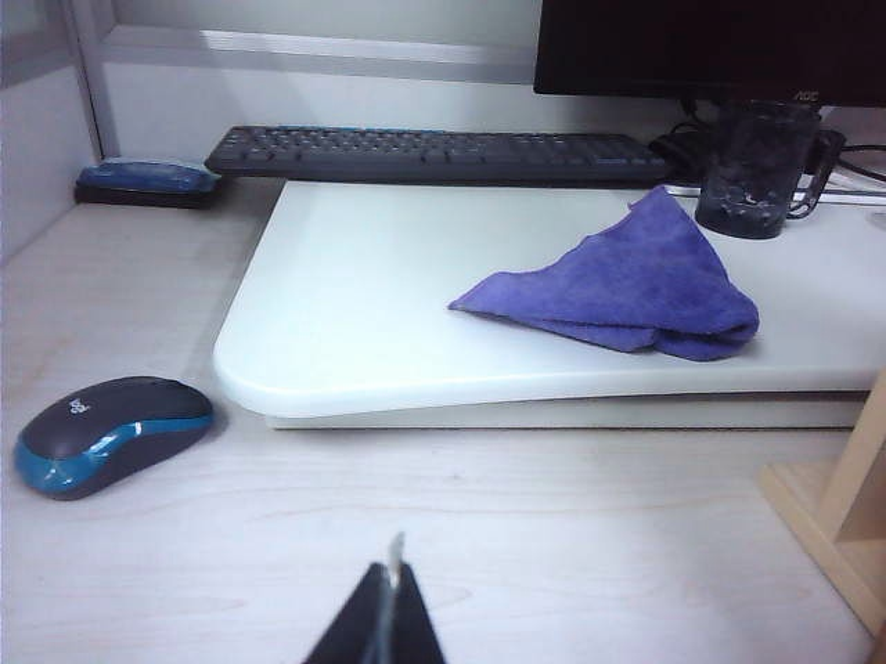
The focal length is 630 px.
What's the minimum gripper opening that fits around the mouse (cm)?
A grasp on the mouse requires a jaw opening of about 5.0 cm.
I'd like the distance from the camera to the mouse. In cm, please.
The mouse appears at a camera distance of 31.0 cm.
